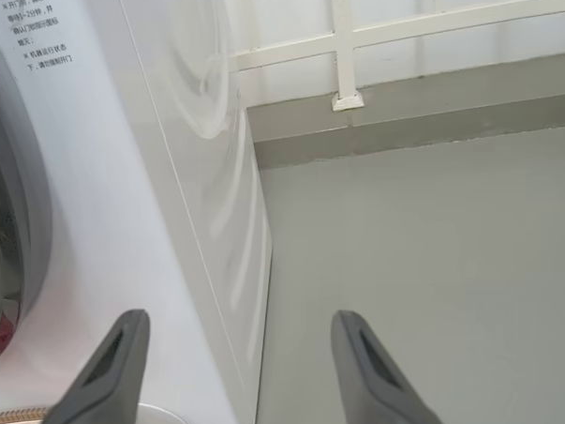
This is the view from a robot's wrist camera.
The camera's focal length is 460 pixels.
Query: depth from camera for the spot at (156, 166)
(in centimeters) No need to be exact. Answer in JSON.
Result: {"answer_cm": 33}
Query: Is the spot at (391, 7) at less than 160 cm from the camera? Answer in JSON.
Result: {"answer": true}
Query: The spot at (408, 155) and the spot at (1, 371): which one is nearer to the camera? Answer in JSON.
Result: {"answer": "spot at (1, 371)"}
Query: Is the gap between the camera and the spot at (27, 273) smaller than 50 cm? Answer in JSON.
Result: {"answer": true}
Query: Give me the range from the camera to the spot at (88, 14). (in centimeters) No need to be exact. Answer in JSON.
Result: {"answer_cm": 26}
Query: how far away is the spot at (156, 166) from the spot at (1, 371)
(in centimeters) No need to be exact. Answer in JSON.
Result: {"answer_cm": 30}
